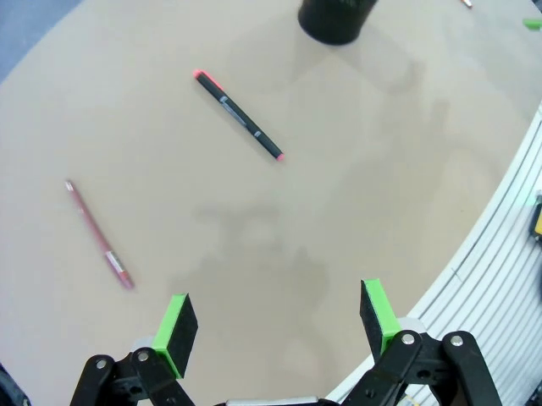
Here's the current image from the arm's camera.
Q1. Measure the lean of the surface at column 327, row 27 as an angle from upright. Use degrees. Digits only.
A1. 1

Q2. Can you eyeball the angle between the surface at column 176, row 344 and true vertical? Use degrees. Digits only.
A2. 5

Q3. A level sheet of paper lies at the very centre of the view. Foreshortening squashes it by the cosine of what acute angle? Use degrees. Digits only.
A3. 7

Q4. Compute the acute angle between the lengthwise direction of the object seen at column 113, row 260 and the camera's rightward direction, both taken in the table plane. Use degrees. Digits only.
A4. 53

